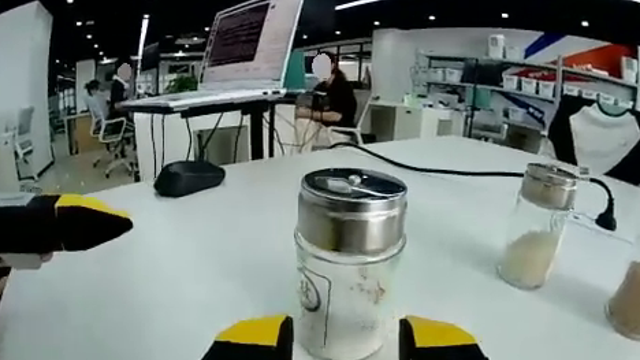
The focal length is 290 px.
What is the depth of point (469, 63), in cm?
330.9
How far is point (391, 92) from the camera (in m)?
5.352
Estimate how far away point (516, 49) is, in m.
4.014
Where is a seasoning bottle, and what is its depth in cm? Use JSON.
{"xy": [350, 237], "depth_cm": 10.1}
